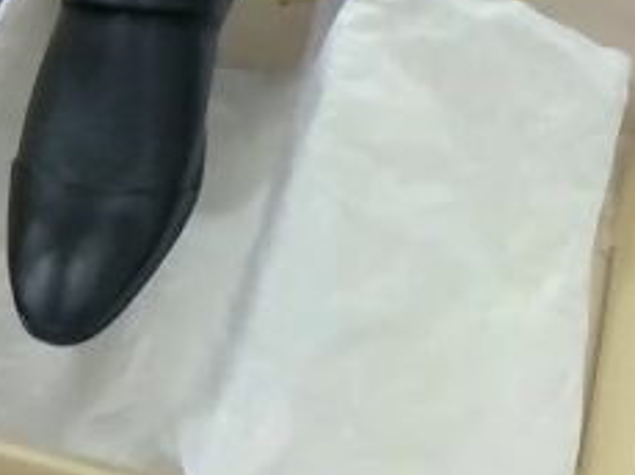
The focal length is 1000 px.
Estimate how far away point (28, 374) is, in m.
0.60
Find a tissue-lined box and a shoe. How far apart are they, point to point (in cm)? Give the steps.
Tissue-lined box: at (379, 368), depth ~ 49.6 cm
Shoe: at (111, 158), depth ~ 44.2 cm
Difference across the image ~ 15.9 cm
Depth difference = 49.6 - 44.2 = 5.4 cm
Distance = sqrt(difference across the image**2 + depth difference**2) = sqrt(15.9**2 + 5.4**2) = 16.8 cm
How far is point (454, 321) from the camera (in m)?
0.52
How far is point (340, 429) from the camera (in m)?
0.48
